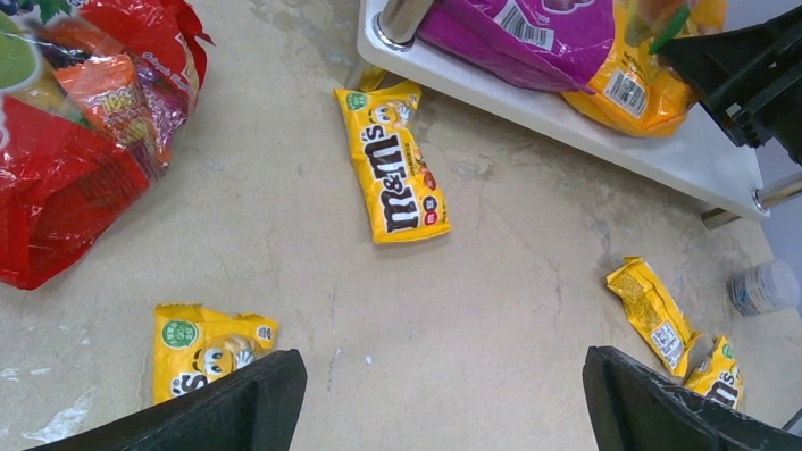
Operator: What is the fingertip distance to the green round badge at pixel (181, 333)? Use a full sentence.
Robot: From the end effector fingertips to the green round badge at pixel (181, 333) it is 16.7 centimeters.
Operator: What is the depth value of the yellow packet at pixel (398, 183)? Use a full sentence.
Robot: From the lens, the yellow packet at pixel (398, 183) is about 34.6 centimeters away.
Operator: Estimate the straight-line distance from the gripper tips to the red bag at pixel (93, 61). Use a full sentence.
Robot: The straight-line distance between the gripper tips and the red bag is 22.6 centimeters.
Operator: On which side, left or right, of the fingers is the yellow packet at pixel (398, 183)? Use a full sentence.
Robot: In the photo, the yellow packet at pixel (398, 183) is found to the left of the gripper.
Operator: 10 centimeters forward along the gripper axis — would that still leave it short of the glossy purple grape-candy pouch? Yes or no?
Robot: yes
